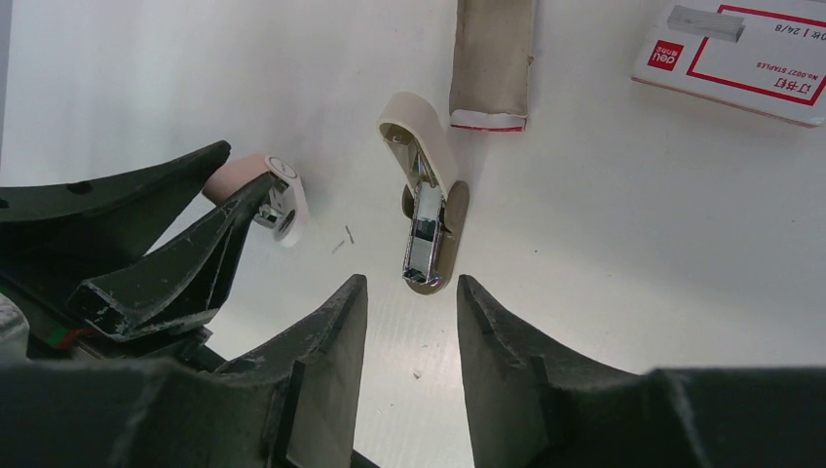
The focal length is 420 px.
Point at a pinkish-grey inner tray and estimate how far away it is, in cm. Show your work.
Position in the image: (492, 58)
Endpoints: (453, 60), (529, 67)
Size in pixels = sqrt((529 - 453)^2 + (67 - 60)^2) = 76 px
True size: about 3.9 cm
Distance from the camera = focal length * true size / size in pixels = 420 * 3.9 / 76 = 21.6 cm
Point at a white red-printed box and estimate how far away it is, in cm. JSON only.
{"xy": [750, 49], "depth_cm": 15.5}
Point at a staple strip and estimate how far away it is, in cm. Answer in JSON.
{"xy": [703, 21], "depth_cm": 16.0}
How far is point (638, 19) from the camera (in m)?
0.184
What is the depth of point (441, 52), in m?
0.229
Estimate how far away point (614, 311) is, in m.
0.195
